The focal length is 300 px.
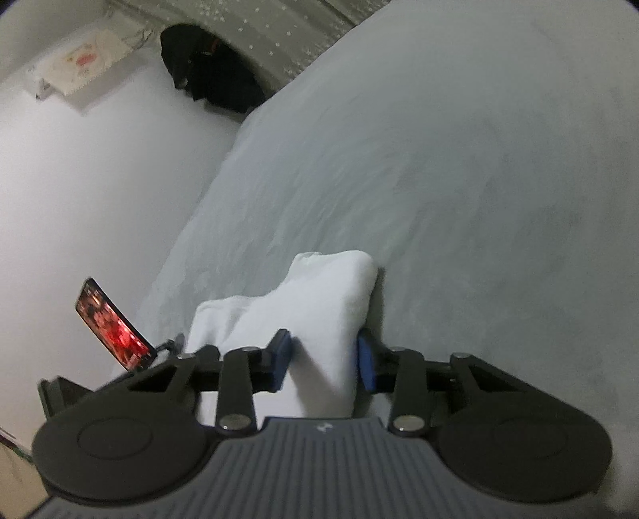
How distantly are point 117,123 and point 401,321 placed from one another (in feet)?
7.307

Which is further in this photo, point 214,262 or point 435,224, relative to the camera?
point 214,262

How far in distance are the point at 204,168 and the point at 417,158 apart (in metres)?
2.050

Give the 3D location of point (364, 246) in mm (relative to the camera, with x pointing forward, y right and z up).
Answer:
(239, 35, 15)

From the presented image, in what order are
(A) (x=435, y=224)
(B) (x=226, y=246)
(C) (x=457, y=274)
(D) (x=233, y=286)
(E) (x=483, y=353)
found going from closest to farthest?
(E) (x=483, y=353) → (C) (x=457, y=274) → (A) (x=435, y=224) → (D) (x=233, y=286) → (B) (x=226, y=246)

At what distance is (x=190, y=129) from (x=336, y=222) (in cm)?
217.5

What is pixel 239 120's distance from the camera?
2.279m

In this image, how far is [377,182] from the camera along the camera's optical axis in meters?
0.271

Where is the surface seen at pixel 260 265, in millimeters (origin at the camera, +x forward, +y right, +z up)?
(378, -78, 0)

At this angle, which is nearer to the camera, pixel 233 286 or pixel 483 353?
pixel 483 353

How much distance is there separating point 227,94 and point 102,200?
1266 millimetres

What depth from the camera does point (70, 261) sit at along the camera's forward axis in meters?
1.215

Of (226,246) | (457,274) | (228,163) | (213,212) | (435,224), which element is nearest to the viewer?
(457,274)

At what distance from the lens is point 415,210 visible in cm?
21.4

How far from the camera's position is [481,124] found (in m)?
0.199

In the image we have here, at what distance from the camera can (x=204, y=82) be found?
1.898m

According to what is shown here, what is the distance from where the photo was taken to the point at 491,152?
179 millimetres

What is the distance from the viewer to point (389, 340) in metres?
0.173

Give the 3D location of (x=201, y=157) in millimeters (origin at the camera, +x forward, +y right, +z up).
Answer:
(1966, -878, 786)

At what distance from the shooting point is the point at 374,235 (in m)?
0.236

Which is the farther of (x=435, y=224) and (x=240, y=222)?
(x=240, y=222)

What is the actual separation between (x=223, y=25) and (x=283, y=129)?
6.328 feet

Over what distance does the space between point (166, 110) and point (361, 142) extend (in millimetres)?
2175
